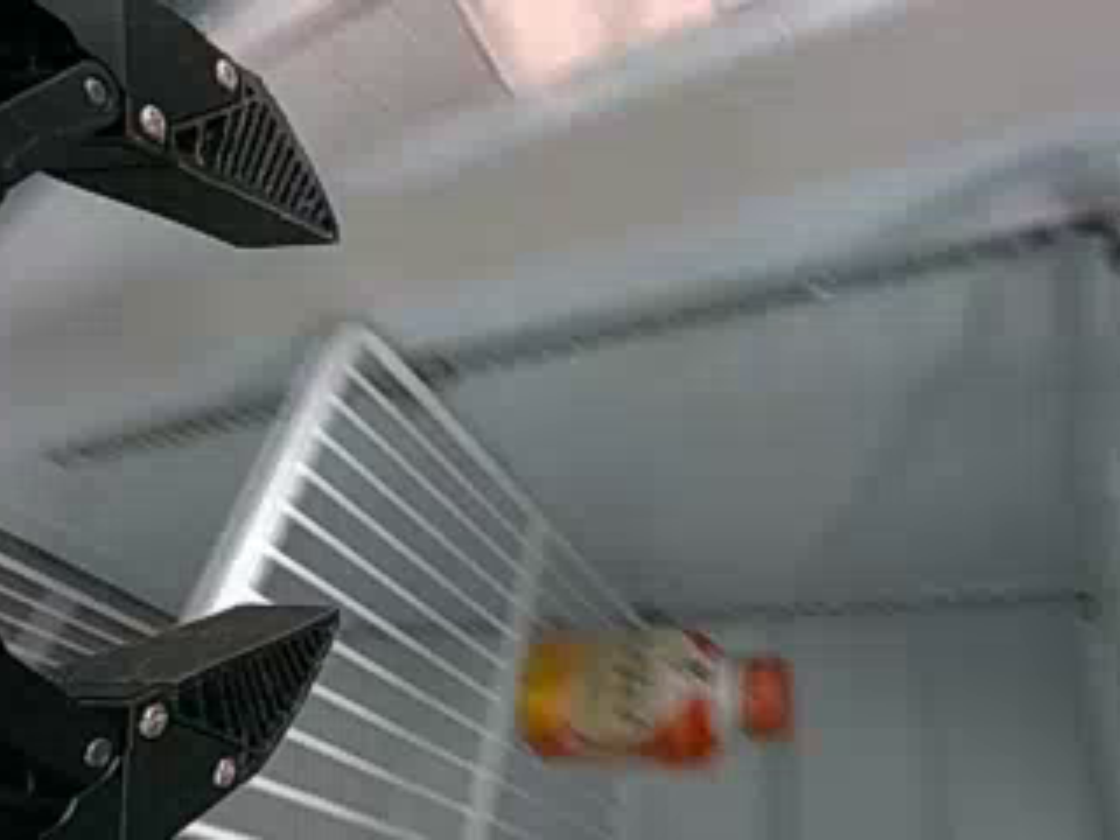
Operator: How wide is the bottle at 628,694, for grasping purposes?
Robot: 2.2 in
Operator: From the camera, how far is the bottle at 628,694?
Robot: 13.7 in
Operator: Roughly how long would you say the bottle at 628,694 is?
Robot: 5.0 in
